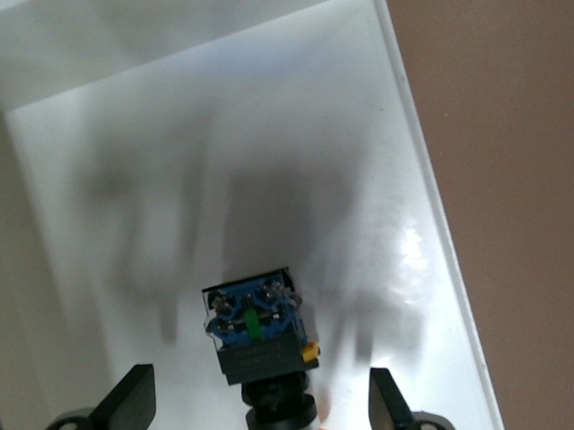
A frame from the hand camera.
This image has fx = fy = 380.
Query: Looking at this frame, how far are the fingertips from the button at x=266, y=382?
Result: The fingertips are 0.8 centimetres from the button at x=266, y=382.
